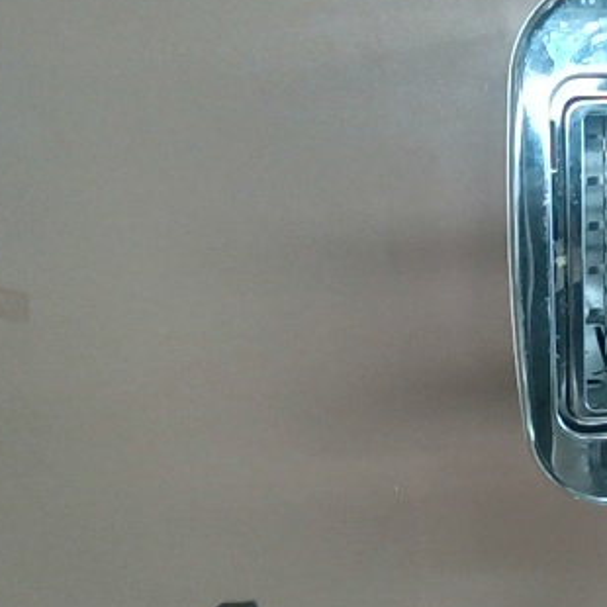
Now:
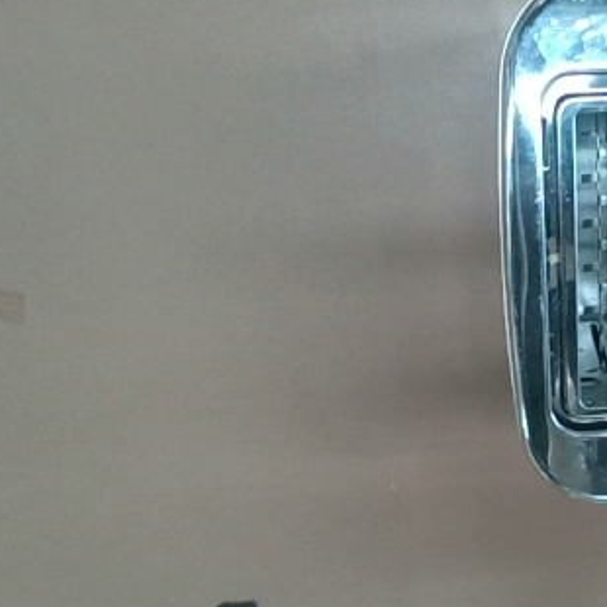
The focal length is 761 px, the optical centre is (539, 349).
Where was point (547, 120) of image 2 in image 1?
[555, 122]
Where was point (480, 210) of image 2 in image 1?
[486, 212]
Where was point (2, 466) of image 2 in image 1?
[6, 465]
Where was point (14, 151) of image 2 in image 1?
[20, 151]
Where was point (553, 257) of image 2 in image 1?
[560, 259]
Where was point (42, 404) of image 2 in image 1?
[46, 403]
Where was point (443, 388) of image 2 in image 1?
[447, 390]
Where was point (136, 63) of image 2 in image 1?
[142, 63]
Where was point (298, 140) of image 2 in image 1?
[304, 140]
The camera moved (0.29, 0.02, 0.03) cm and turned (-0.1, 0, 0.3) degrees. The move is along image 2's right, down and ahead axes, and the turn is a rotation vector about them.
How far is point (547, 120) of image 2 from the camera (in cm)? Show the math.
In image 1: (555, 122)
Lens distortion: small
With the camera's turn undone = (555, 122) rotated by (0.1, 0, -0.3) degrees = (554, 120)
Disparity in x = 554 - 547 = 7 px, too small to triangulate
Depth ≈ 32.9 cm
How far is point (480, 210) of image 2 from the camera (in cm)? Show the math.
In image 1: (486, 212)
Lens distortion: small
With the camera's turn undone = (486, 212) rotated by (0.1, 0, -0.3) degrees = (485, 211)
Disparity in x = 485 - 480 = 5 px, too small to triangulate
Depth ≈ 51.8 cm
